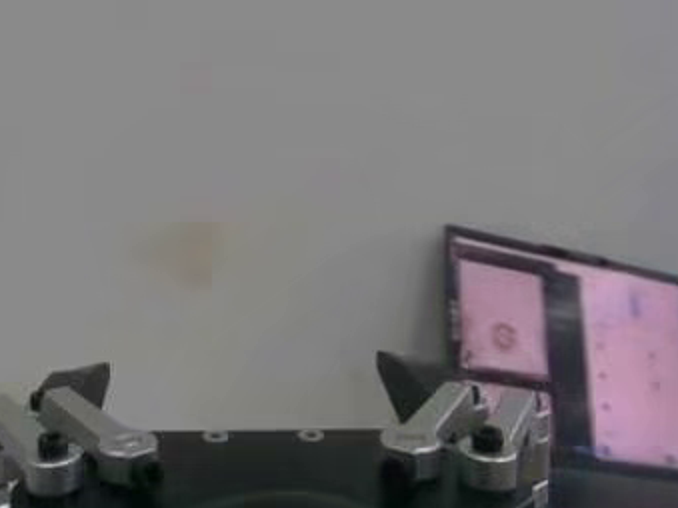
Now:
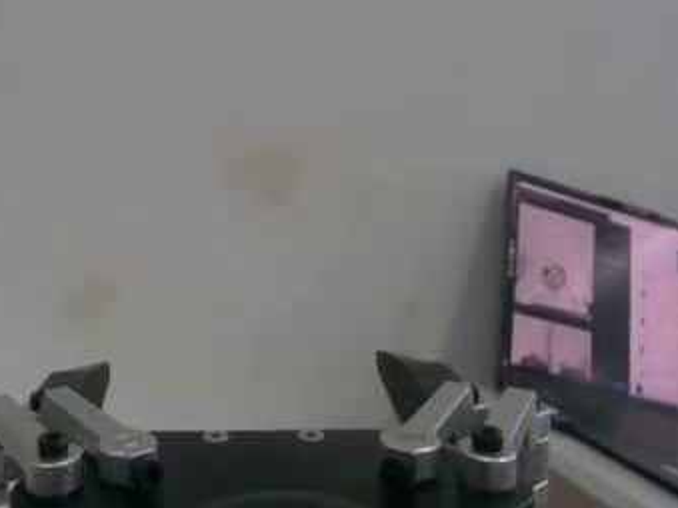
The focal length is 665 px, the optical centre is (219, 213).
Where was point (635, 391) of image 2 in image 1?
[601, 453]
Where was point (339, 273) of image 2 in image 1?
[273, 350]
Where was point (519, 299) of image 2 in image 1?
[467, 363]
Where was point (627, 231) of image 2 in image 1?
[575, 279]
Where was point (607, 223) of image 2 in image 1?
[553, 273]
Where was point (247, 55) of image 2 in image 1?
[155, 127]
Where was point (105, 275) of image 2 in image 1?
[13, 374]
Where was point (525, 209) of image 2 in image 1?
[465, 266]
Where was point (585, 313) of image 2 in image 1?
[539, 372]
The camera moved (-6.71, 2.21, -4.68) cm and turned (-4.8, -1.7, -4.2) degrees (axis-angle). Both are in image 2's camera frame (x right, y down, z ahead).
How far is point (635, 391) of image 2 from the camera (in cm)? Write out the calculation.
In image 1: (601, 453)
Lens distortion: small
Corrected for the turn = (601, 453) rotated by (4.8, 1.7, 4.2) degrees = (600, 423)
Parallax in x = 600 - 635 = -35 px
Pixels from centre = 600 - 219 = 381 px
Depth = (focal length × move right - pixels from centre × move ahead) / parallax = (665 × (-6.71) - 381 × (-4.68)) / (-35) = (-4462.15 - (-1783.08)) / (-35) = -2679.07 / (-35) = 76.5 cm
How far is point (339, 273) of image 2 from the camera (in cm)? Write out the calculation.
In image 1: (273, 350)
Lens distortion: small
Corrected for the turn = (273, 350) rotated by (4.8, 1.7, 4.2) degrees = (284, 297)
Parallax in x = 284 - 339 = -55 px
Pixels from centre = 284 - 219 = 65 px
Depth = (focal length × move right - pixels from centre × move ahead) / parallax = (665 × (-6.71) - 65 × (-4.68)) / (-55) = (-4462.15 - (-304.2)) / (-55) = -4157.95 / (-55) = 75.6 cm
